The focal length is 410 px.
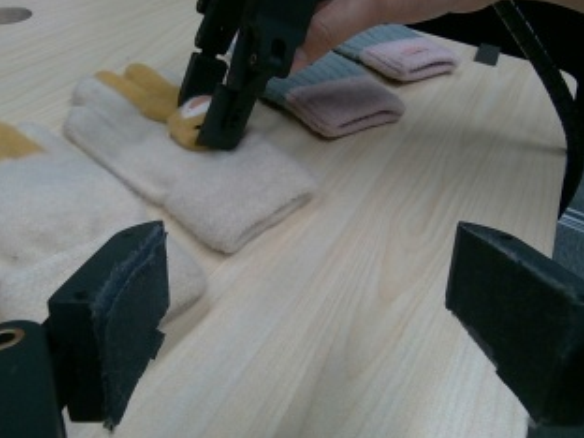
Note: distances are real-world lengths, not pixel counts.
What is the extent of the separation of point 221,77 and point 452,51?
0.767ft

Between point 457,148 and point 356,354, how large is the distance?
18.4 centimetres

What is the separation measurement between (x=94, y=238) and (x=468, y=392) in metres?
0.17

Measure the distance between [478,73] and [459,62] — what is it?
21 mm

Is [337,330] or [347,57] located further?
[347,57]

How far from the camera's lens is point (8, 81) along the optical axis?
307mm

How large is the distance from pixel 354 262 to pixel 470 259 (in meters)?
0.12

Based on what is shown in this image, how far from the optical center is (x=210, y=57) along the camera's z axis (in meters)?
0.26

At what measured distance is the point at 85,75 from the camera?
1.054 ft

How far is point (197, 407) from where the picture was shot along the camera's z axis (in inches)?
6.02

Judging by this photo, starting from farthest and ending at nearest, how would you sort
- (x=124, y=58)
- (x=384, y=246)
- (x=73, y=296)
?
(x=124, y=58)
(x=384, y=246)
(x=73, y=296)

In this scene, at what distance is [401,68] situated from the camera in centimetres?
34.6

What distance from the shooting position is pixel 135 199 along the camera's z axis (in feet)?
0.69

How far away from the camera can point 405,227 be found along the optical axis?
9.14 inches

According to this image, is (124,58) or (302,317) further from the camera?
(124,58)

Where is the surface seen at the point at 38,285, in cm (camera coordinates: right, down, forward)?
(-10.2, 2.7, 15.8)

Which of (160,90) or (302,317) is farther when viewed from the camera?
(160,90)

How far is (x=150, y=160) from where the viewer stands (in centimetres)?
23.4

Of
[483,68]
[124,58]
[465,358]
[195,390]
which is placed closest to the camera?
[195,390]

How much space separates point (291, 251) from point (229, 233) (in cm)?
3.4

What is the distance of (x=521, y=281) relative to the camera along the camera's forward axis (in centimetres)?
7.8

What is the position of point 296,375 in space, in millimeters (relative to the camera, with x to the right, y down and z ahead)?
(2, 64, 166)

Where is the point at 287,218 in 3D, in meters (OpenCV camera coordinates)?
(-0.003, 0.000, 0.229)
